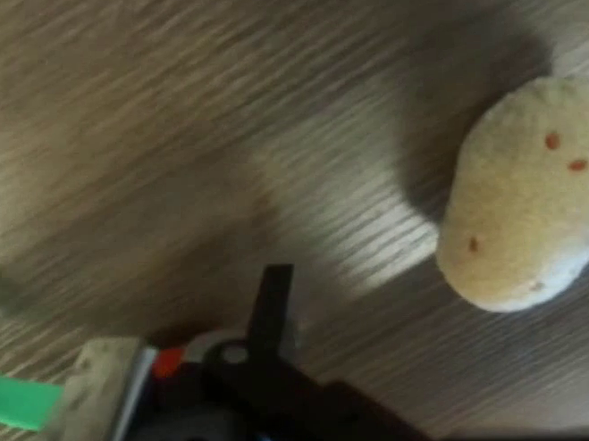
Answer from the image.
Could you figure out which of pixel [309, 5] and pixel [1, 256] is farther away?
pixel [1, 256]
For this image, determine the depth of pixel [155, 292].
175 mm
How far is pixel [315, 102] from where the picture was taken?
151 mm
